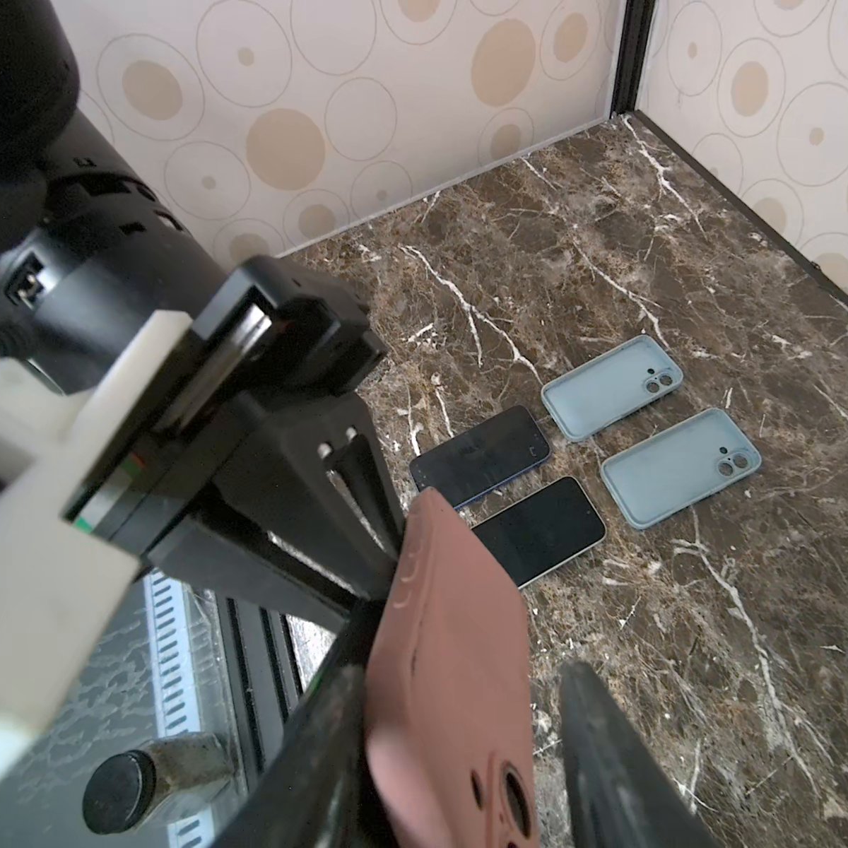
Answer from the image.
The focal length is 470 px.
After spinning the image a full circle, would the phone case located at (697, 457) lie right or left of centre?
Right.
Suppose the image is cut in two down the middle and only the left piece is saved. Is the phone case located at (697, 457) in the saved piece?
No.
